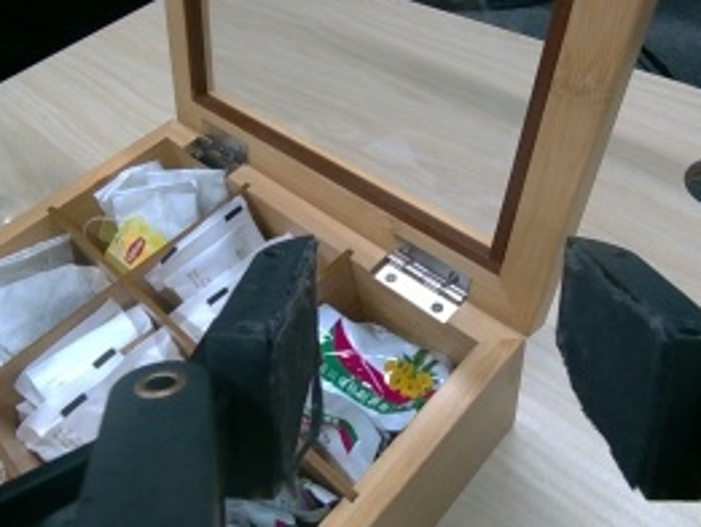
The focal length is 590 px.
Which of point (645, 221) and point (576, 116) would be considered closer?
point (576, 116)

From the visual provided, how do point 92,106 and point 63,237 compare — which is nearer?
point 63,237

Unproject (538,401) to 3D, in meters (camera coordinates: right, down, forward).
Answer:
(0.088, 0.065, 0.270)

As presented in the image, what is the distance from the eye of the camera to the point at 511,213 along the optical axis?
0.629ft

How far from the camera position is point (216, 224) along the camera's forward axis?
27.1 cm

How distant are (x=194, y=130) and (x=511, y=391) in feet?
0.693

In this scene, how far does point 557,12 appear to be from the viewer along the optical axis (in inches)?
6.00

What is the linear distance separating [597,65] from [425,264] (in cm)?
10.4

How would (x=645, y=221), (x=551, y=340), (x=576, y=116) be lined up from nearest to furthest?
1. (x=576, y=116)
2. (x=551, y=340)
3. (x=645, y=221)

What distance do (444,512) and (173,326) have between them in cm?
13.4

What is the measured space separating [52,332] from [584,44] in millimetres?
222

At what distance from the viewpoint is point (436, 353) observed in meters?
0.232

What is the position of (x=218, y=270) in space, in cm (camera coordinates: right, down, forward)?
(-6.0, 0.3, 27.4)

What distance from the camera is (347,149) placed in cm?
25.7

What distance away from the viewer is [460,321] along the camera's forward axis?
216 mm

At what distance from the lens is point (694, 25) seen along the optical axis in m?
1.499

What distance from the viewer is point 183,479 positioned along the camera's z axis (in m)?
0.053

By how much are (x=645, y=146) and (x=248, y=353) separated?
1.207 feet

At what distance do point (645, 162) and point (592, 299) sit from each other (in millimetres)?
322

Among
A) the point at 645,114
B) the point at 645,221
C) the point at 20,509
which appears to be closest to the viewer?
the point at 20,509

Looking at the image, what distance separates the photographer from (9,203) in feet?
1.384

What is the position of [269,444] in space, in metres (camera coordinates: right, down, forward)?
(-0.010, 0.022, 0.073)

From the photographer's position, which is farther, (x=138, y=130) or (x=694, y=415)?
(x=138, y=130)
